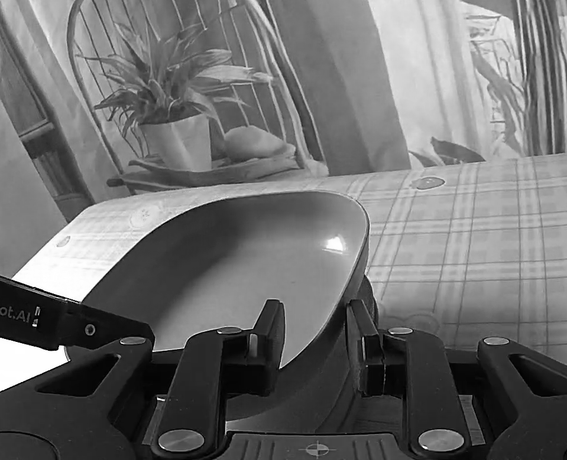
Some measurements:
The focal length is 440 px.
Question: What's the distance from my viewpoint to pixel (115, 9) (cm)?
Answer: 55.1

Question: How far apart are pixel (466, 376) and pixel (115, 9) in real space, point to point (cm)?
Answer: 64.7

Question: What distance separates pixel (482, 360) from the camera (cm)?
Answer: 8.1

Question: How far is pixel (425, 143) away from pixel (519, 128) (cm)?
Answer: 11.2

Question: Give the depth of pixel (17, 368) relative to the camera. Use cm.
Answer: 36.2

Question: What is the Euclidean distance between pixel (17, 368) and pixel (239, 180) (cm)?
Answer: 40.3

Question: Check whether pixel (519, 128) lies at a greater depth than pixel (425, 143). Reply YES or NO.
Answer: NO.

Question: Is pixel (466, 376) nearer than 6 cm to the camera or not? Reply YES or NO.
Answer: NO.

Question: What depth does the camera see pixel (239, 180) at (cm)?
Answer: 64.5

